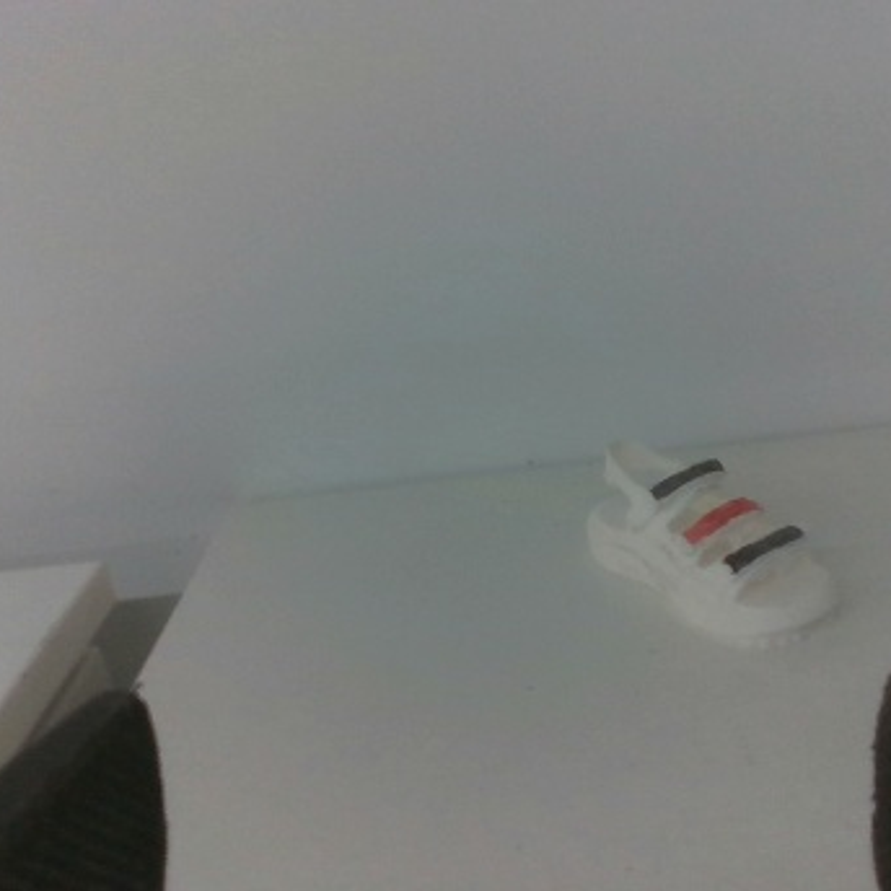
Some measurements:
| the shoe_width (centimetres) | 5.4 |
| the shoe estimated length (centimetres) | 11.2 |
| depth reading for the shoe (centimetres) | 47.4 |
